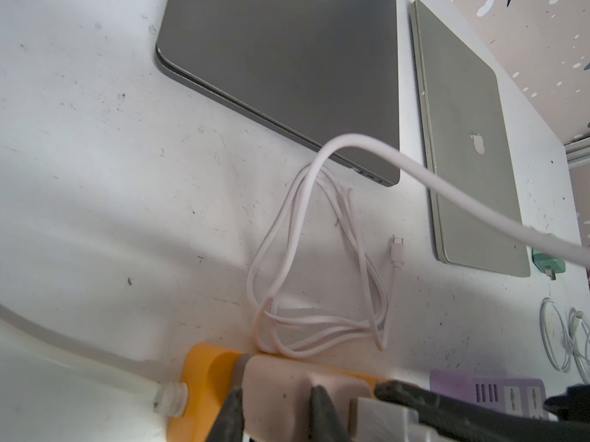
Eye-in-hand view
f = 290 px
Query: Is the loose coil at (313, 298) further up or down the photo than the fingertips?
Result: The loose coil at (313, 298) is further up in the photo.
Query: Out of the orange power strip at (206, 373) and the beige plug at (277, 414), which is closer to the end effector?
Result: That's the beige plug.
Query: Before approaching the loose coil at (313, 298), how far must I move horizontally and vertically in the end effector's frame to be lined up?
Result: To center the loose coil at (313, 298) on the tool axis, the gripper moves 1.1 inches to the right and 1.4 inches down.
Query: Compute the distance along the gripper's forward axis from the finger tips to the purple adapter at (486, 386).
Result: 3.9 inches forward.
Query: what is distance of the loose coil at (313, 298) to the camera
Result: 7.7 inches from the camera.
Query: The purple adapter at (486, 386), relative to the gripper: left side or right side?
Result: Going by the photo, right.
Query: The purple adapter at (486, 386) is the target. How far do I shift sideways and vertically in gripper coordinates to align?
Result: To line the gripper up with the purple adapter at (486, 386) in its own frame, it should move 7.0 inches to the right and 4.8 inches down.
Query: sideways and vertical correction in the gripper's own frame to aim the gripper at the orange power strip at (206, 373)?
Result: You'd move 1.2 inches to the left and 0.8 inches down.
